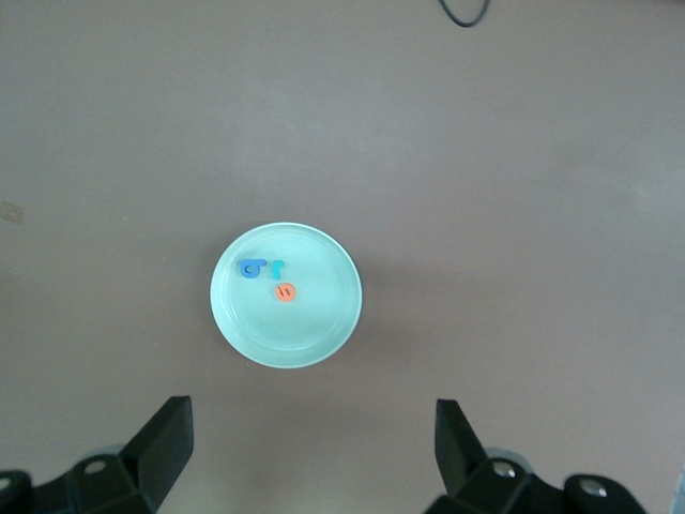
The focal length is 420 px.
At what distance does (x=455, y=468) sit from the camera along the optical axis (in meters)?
0.12

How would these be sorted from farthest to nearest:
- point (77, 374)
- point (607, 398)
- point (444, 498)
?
point (607, 398)
point (77, 374)
point (444, 498)

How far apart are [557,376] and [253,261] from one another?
0.47m

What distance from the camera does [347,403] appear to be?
0.60m

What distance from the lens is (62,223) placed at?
1.783 ft

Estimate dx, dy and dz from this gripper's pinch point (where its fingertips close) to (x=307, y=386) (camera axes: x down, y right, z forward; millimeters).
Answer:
(124, -43, 433)

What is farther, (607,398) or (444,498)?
(607,398)

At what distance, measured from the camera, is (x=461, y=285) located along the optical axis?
0.58 metres

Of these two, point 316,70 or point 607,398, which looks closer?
point 316,70

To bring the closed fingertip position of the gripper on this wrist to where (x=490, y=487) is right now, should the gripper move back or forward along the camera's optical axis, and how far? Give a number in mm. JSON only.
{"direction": "back", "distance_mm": 66}

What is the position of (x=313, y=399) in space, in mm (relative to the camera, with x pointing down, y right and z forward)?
(205, -47, 601)

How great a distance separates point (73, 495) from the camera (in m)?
0.09

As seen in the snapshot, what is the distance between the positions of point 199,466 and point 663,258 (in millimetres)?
741

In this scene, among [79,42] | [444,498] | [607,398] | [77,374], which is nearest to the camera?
[444,498]

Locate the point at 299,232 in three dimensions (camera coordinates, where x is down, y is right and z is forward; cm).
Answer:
(-3.4, -6.1, 54.9)

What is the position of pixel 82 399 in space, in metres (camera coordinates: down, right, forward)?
(0.201, -0.374, 0.585)

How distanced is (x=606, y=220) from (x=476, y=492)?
596 mm

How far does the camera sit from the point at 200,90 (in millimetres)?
524

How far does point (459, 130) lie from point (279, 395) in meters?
0.45

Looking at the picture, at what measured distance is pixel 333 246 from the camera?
55.0cm

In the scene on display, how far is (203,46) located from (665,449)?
0.89 m

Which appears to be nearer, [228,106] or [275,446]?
[228,106]

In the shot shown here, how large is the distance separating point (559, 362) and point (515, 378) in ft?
0.23

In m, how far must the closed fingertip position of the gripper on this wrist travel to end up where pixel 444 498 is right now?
0.08

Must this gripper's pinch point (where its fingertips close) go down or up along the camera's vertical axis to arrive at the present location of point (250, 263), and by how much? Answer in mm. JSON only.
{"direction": "up", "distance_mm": 53}

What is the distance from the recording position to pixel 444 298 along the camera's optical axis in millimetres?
584

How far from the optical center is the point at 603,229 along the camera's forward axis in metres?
0.58
